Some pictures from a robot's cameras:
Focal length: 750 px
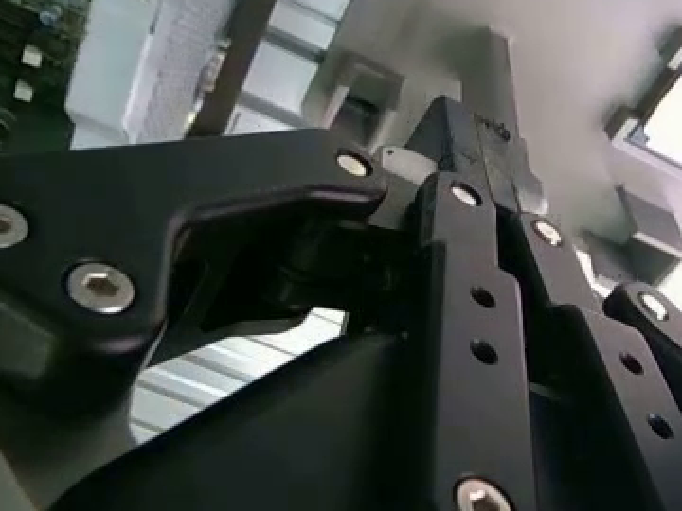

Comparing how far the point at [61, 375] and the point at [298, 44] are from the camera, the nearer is the point at [61, 375].
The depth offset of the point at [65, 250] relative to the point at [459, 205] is -3.9 cm.
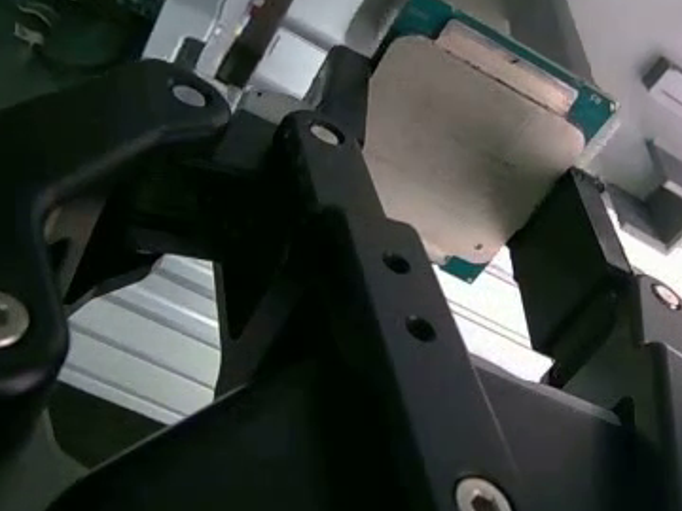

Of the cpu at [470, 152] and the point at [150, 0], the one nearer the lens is the cpu at [470, 152].
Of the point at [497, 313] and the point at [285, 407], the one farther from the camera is the point at [497, 313].
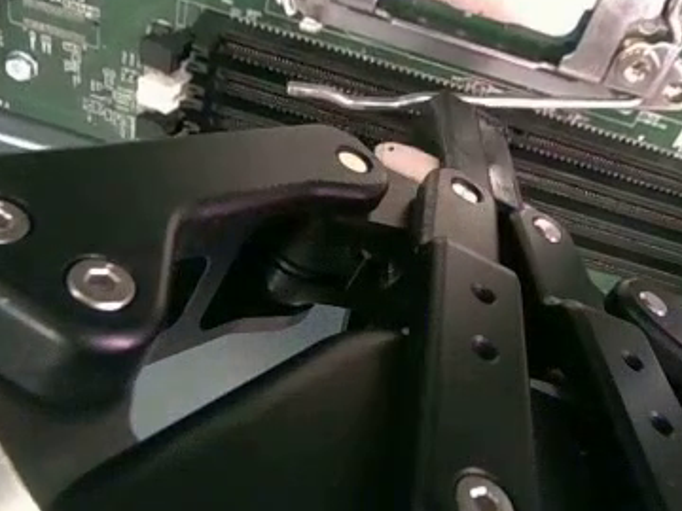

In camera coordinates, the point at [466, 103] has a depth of 15.1 cm.
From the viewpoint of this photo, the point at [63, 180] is 8.4 cm away.
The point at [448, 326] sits 8.5 cm from the camera.
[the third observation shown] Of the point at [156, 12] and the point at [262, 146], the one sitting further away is the point at [156, 12].
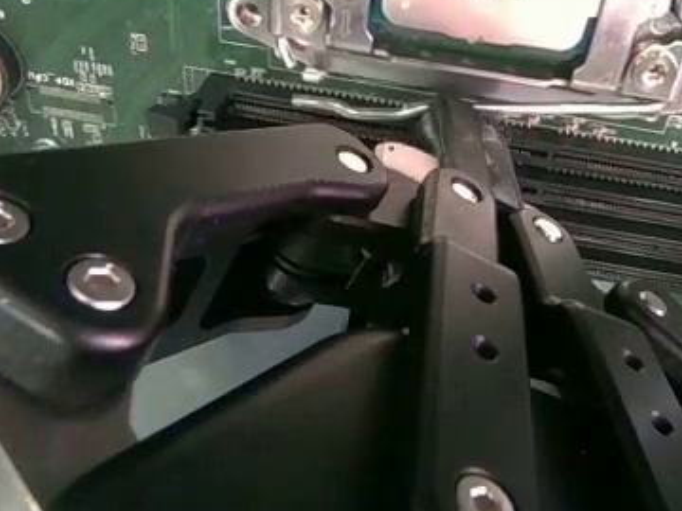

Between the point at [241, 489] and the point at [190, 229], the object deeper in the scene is the point at [190, 229].
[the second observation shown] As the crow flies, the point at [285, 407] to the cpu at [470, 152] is 8.3 cm.
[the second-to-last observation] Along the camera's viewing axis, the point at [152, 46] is 15.4 cm out.
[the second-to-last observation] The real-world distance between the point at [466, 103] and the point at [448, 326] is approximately 7.8 cm.
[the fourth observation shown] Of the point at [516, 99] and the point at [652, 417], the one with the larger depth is the point at [516, 99].
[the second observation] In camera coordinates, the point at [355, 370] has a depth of 7.8 cm.
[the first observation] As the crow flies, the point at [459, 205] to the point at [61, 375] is 6.5 cm.
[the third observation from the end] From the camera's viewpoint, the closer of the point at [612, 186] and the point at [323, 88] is the point at [323, 88].
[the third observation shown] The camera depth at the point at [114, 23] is 17.3 cm.
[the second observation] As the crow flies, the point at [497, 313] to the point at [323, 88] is 38.0 cm.
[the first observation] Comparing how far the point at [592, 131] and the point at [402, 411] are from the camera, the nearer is the point at [402, 411].
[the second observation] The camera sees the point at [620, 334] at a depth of 11.4 cm.
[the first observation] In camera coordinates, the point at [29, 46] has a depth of 35.6 cm.
